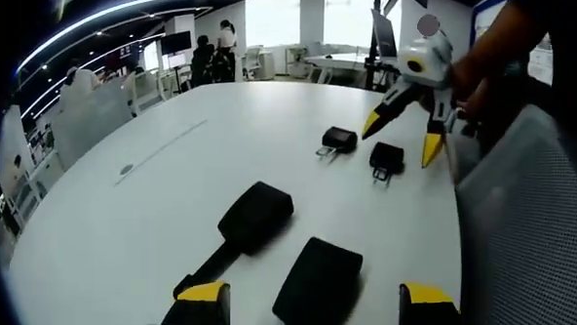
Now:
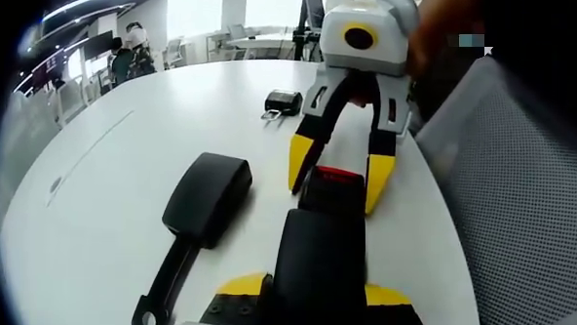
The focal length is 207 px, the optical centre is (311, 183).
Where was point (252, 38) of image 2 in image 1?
[329, 57]
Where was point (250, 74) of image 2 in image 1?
[318, 101]
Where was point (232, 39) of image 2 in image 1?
[309, 56]
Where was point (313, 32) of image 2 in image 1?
[382, 62]
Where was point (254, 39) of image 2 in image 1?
[331, 58]
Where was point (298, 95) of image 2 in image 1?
[353, 134]
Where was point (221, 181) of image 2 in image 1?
[266, 208]
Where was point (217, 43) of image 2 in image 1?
[296, 56]
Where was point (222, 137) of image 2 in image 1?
[281, 164]
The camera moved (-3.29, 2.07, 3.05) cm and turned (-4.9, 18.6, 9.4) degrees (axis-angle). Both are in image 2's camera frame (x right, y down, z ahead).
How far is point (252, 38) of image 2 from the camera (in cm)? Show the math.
Match in image 1: (329, 57)
Lens distortion: too large to triangulate
Estimated depth ≈ 163.6 cm
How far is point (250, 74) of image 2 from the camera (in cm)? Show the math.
Match in image 1: (318, 101)
Lens distortion: too large to triangulate
Estimated depth ≈ 46.6 cm
